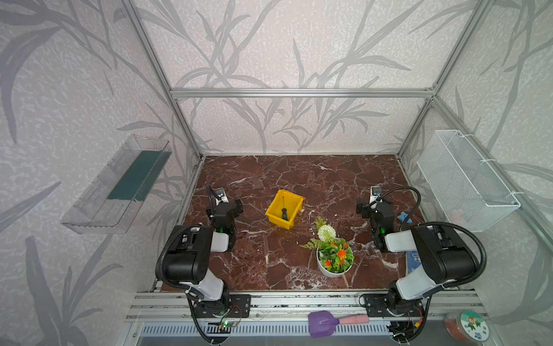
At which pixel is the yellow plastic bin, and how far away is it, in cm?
(281, 213), 98.2 cm
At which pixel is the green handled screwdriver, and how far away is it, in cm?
(284, 215), 96.0 cm
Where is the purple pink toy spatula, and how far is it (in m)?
(321, 323), 0.706 m
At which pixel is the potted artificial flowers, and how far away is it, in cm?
(336, 255), 68.2 cm
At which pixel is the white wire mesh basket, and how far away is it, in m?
(481, 203), 0.617 m
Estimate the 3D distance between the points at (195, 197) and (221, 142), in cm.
34.7
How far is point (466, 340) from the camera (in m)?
0.636
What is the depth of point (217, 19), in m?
0.767
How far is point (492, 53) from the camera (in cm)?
71.7
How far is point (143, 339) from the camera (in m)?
0.705
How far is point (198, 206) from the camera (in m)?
1.029
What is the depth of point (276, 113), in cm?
107.3
